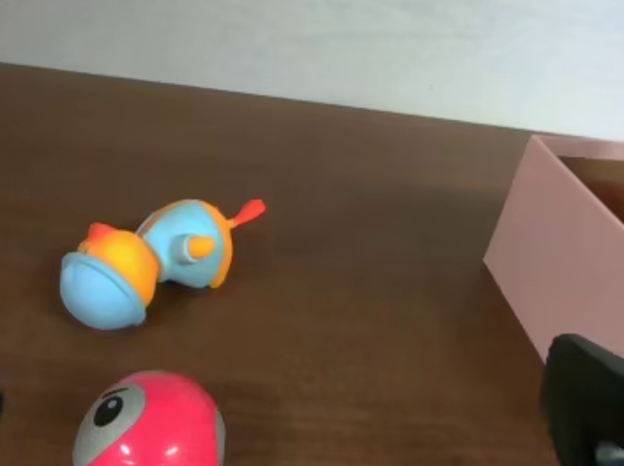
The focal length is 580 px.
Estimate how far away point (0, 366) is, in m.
0.292
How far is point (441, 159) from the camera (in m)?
0.548
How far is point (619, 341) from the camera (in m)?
0.264
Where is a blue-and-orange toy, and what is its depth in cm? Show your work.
Pixel: (177, 251)
Edges: (61, 288), (232, 243)
Apparent span = √((232 - 61)² + (288 - 243)²) = 177 px
True span ≈ 9.9 cm
Distance from the camera = focal length × true span / apparent span = 580 × 9.9 / 177 = 32.4 cm
